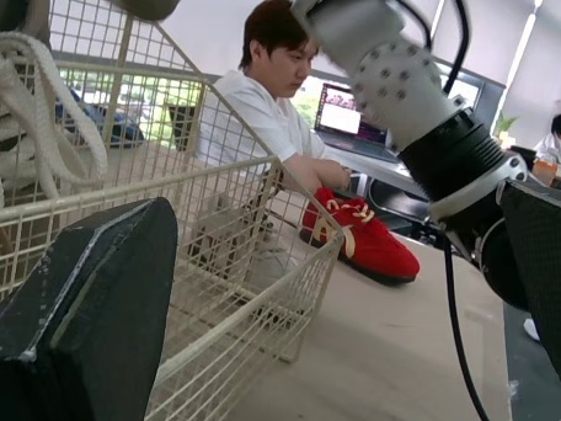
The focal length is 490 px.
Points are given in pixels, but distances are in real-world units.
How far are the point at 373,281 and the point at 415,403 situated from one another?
20.2cm

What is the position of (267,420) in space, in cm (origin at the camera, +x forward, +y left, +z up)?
(31.8, 0.8, -13.2)

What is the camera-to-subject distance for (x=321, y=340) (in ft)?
1.385

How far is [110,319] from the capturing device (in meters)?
0.064

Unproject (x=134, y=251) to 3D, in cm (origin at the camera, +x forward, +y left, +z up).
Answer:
(7.5, 2.2, -0.6)

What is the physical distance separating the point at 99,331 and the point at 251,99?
41.07 inches

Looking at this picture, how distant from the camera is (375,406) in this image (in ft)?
1.175

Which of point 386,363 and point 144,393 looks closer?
point 144,393

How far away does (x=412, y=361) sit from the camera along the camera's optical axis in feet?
1.396

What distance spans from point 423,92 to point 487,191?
0.072 meters

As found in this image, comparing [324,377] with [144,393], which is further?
[324,377]

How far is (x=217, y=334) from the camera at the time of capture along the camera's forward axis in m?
0.238

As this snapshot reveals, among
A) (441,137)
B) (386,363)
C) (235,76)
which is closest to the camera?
(441,137)

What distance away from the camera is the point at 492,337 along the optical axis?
50.1cm

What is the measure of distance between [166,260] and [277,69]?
1136mm

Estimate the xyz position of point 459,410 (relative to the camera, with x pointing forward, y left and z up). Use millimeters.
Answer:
(378, -137, -152)

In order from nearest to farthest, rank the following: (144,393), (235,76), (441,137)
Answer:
1. (144,393)
2. (441,137)
3. (235,76)

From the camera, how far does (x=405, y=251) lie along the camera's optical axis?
57.1 centimetres

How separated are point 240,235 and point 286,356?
0.395 ft

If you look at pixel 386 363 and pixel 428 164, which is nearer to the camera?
pixel 428 164

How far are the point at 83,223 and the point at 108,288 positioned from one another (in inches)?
0.73

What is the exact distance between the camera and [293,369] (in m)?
0.376

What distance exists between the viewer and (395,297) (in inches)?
21.30
